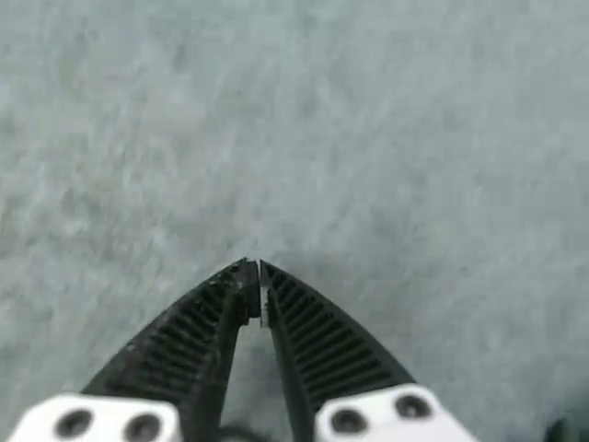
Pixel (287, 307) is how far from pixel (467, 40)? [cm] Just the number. 17.0
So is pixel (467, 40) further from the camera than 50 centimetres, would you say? nope
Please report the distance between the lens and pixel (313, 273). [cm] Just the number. 16.0
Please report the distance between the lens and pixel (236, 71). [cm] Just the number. 17.3
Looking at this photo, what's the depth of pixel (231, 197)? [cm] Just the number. 16.1
